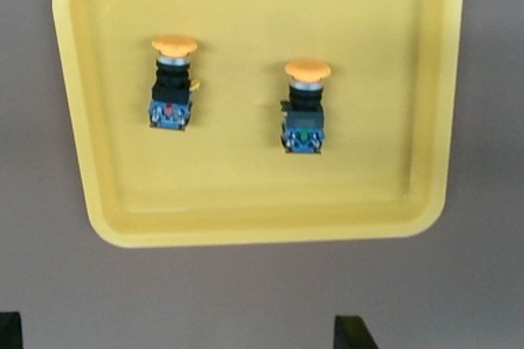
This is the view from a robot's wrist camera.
> Which way is the yellow-orange cap at <171, 45>, left or right of the gripper jaws? Use a full sentence.
To bring the tool in line with the yellow-orange cap at <171, 45>, nudge it left.
> Is the gripper currently to the right of the yellow tray at <372, 10>, so that it must move left? True or false?
false
> From the wrist camera's point of view, how high or low is the yellow-orange cap at <171, 45> relative to the gripper's aim? Use a full sentence.
The up/down offset of the yellow-orange cap at <171, 45> from the tool axis, in the gripper frame, is 10.2 centimetres up.
